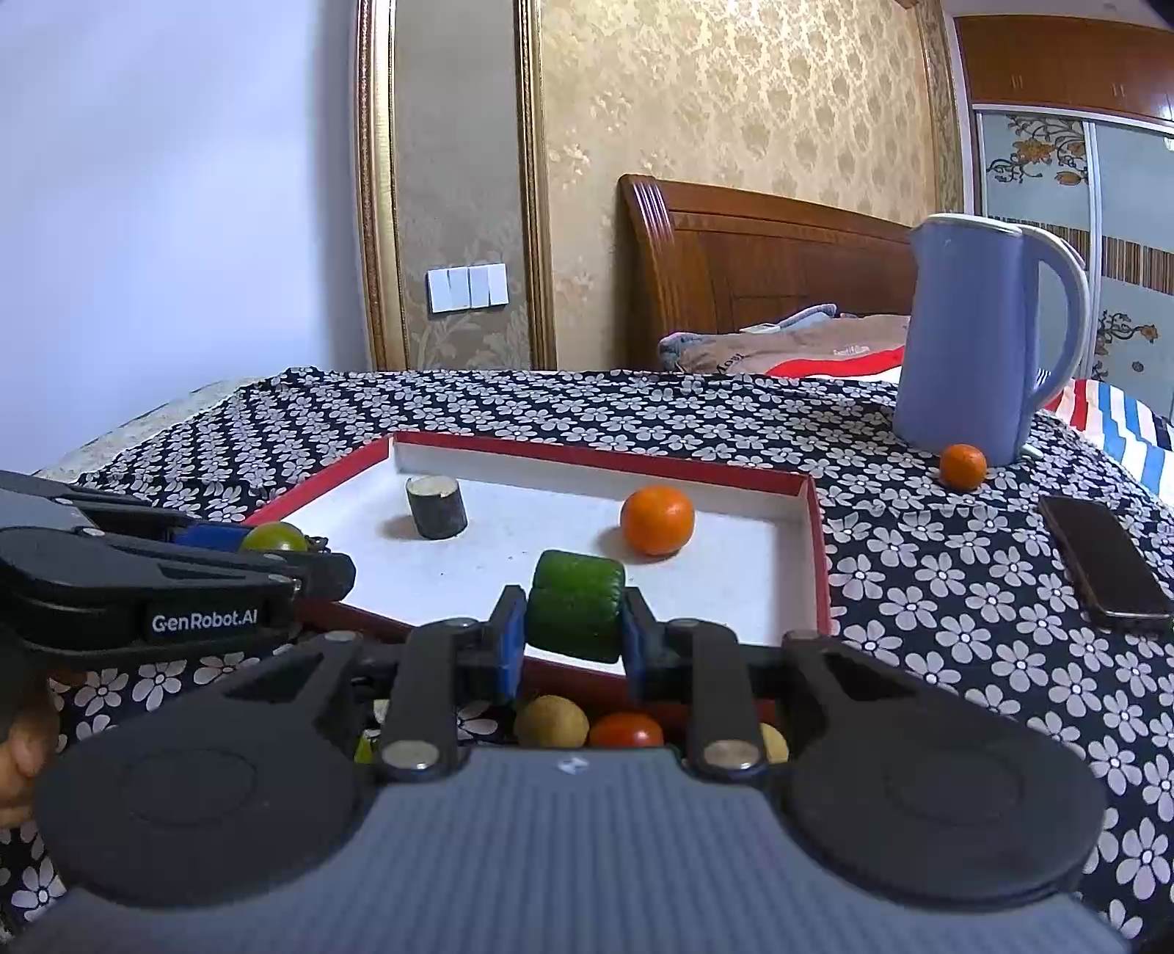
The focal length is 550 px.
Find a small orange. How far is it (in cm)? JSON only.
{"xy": [658, 514], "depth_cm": 30.3}
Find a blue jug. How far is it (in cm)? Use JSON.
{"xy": [968, 385], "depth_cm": 40.9}
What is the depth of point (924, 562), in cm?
28.3
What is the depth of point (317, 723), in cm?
6.1
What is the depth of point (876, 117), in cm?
168.8
